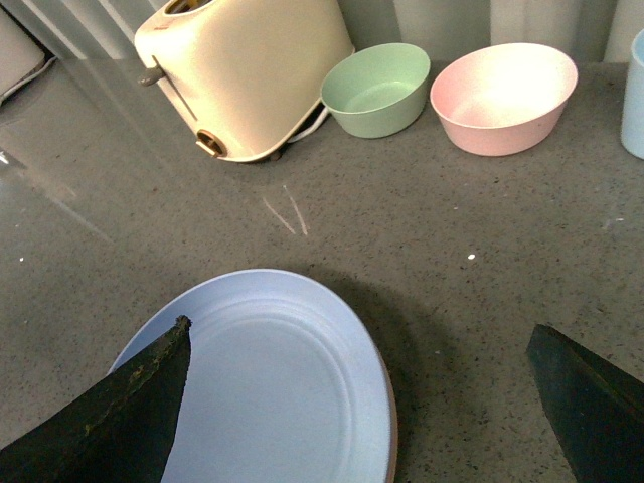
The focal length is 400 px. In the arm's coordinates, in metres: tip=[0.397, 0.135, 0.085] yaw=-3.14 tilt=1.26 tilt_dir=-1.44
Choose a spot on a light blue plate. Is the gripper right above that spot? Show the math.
Light blue plate: at (287, 401)
Spot straight below the gripper: (447, 478)
Gap right in the picture: about -0.097 m
Gap up in the picture: about 0.049 m
Picture right, in the arm's axes = (cos(yaw), sin(yaw)) = (cos(-3.14), sin(-3.14)) = (-1.000, -0.002)
Picture up, in the arm's axes = (-sin(yaw), cos(yaw)) = (0.002, -1.000)
Move = gap right * picture right + gap up * picture up = -0.097 * (-1.000, -0.002) + 0.049 * (0.002, -1.000) = (0.097, -0.049) m
Target = tip + move = (0.397, 0.135) + (0.097, -0.049) = (0.494, 0.086) m
Distance to move = sqrt(0.097^2 + (-0.049)^2) = 0.109 m
Lined up (within 0.02 m)? 0.109 >= 0.02, so no
